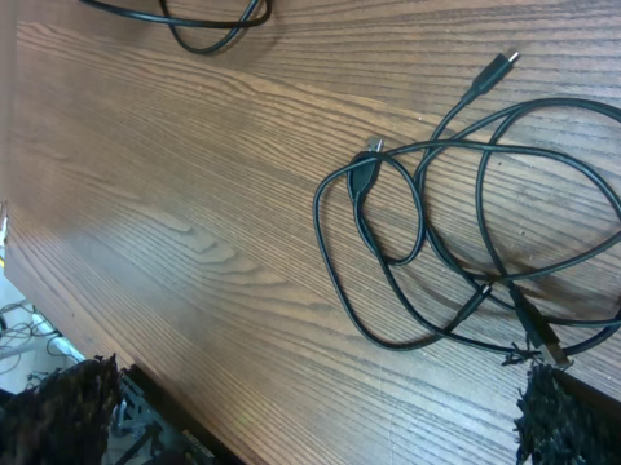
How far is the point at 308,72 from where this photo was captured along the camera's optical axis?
33.8 centimetres

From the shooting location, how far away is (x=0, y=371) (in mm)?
2978

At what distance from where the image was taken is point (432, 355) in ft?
0.975

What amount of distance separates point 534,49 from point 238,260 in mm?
291

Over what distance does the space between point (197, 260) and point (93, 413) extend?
36.1 cm

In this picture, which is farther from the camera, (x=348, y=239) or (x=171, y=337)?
(x=171, y=337)

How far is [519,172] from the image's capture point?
0.253 metres

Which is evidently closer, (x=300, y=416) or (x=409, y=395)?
(x=409, y=395)

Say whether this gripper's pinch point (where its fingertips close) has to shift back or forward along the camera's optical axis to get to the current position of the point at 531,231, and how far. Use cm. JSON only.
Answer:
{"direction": "forward", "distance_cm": 15.7}

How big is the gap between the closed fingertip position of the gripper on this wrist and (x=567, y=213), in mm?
212

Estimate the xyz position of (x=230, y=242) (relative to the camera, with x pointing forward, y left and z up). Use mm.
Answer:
(408, 76, -9)

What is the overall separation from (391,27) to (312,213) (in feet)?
0.496

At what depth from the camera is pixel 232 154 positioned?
397mm

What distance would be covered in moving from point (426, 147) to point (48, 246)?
1.964 feet

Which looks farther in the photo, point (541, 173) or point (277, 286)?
point (277, 286)

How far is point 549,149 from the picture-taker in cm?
24.2

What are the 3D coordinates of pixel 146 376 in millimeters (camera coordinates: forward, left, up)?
(516, 199, -176)

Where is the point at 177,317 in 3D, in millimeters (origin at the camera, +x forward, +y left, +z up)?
(469, 146, -94)

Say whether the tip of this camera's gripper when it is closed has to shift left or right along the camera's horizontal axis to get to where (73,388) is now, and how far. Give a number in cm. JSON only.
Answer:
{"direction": "left", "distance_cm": 4.8}

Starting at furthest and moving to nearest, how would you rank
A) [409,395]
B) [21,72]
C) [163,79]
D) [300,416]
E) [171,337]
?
[21,72] > [171,337] > [163,79] > [300,416] > [409,395]

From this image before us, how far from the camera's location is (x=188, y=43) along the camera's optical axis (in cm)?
41.8

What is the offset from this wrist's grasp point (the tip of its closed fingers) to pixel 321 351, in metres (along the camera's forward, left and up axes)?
(0.261, -0.007, -0.067)

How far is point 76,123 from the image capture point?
1.835 feet

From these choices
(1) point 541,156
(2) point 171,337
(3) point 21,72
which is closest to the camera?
(1) point 541,156

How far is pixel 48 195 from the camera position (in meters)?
0.626

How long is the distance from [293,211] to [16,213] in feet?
1.904

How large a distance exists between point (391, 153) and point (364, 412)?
0.206 m
